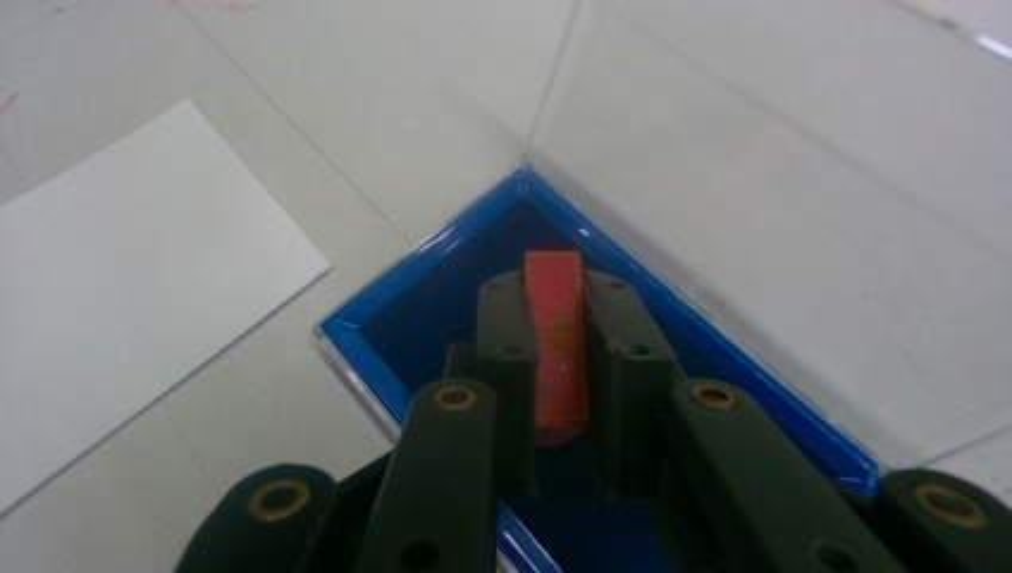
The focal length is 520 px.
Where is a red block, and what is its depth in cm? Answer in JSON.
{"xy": [552, 268], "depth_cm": 10.6}
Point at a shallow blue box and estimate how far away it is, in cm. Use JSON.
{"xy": [387, 335], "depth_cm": 15.0}
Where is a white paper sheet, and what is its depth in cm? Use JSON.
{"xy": [156, 254], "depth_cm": 18.1}
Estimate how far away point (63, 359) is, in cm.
16.6
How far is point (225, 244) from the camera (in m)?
0.18
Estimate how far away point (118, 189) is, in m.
0.19
